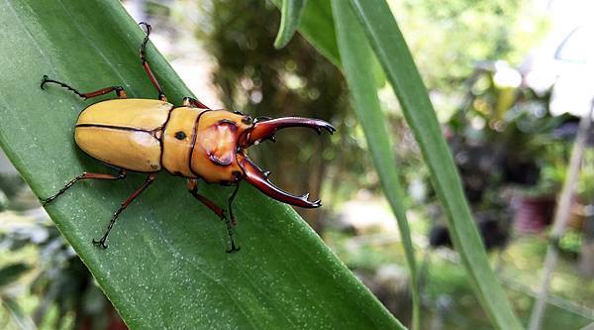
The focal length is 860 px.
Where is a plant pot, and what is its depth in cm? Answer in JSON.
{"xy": [534, 213], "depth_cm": 397.0}
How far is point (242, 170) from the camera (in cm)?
67.6
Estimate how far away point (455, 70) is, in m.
3.701
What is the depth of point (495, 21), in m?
4.106
